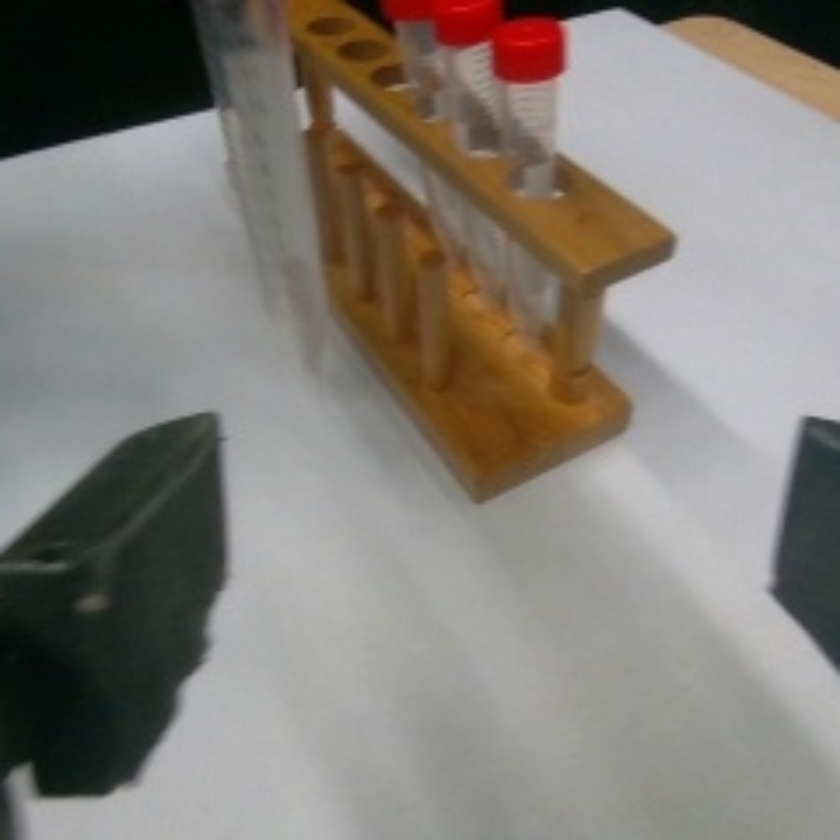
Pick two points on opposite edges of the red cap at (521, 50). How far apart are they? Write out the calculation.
Actual size ≈ 1.9 cm
Edge pixels: (495, 50), (565, 50)
Size in pixels = 565 - 495 = 70 px
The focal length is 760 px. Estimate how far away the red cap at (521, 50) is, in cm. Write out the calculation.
Distance from the camera = focal length * actual size / size in pixels = 760 * 1.9 / 70 = 20.6 cm
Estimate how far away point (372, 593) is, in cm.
24.0
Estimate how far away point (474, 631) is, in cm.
23.1
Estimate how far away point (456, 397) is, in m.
0.277
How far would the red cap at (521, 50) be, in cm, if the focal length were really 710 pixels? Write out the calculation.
Distance from the camera = focal length * actual size / size in pixels = 710 * 1.9 / 70 = 19.3 cm
